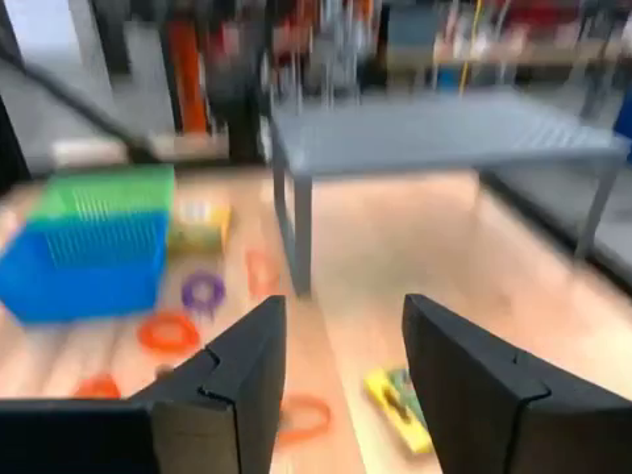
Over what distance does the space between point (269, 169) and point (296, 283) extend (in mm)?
327

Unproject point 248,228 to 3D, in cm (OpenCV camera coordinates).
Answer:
(-8.7, -1.1, 54.3)

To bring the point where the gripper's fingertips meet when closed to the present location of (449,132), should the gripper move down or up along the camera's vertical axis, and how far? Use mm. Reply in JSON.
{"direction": "up", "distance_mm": 126}

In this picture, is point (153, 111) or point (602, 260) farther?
point (153, 111)

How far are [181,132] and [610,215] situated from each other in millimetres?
2535

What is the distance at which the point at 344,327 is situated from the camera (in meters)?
0.39

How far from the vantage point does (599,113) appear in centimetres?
266.8

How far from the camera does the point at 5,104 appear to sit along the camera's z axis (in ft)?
1.94

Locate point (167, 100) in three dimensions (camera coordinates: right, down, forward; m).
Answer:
(-0.982, -0.901, 2.783)

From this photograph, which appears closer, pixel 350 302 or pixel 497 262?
pixel 350 302

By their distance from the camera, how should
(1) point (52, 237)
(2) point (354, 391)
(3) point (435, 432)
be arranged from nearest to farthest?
1. (3) point (435, 432)
2. (2) point (354, 391)
3. (1) point (52, 237)

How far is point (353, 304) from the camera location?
418 millimetres

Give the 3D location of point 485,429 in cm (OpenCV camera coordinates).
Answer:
(2.7, 3.1, 6.8)

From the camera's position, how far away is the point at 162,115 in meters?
2.85

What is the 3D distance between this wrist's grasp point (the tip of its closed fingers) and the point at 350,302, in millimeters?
317

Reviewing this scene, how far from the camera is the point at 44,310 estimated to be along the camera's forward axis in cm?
38.1

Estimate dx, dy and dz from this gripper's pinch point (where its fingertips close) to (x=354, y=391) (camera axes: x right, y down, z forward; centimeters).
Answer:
(2.3, 10.1, 22.2)

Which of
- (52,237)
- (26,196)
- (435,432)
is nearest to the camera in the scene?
(435,432)

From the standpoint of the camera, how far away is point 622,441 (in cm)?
4.3

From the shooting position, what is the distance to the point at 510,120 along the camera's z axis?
1.558 ft

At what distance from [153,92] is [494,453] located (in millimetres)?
3094

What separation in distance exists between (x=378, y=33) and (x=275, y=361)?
2402 millimetres

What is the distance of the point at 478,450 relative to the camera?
70 millimetres

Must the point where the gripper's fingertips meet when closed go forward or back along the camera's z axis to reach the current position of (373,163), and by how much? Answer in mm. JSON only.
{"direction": "forward", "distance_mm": 260}

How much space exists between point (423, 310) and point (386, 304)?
33.2 centimetres

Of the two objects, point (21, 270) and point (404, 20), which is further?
point (404, 20)

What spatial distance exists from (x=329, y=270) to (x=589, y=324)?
25.0cm
